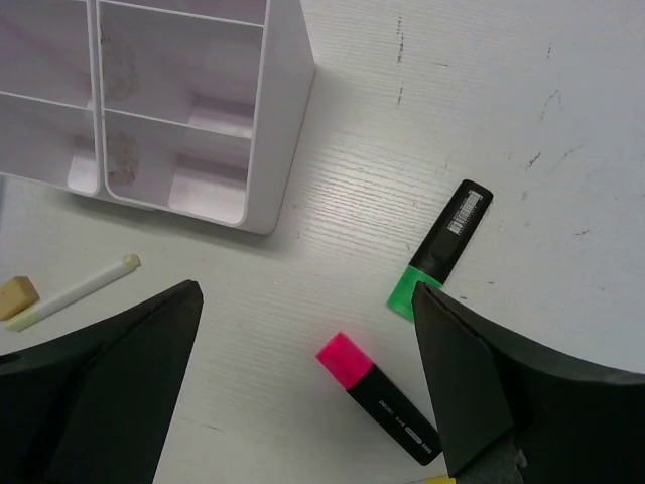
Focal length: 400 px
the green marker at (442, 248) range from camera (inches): 11
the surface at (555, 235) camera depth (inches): 11
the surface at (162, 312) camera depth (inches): 5
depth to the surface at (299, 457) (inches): 11
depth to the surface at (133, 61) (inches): 9
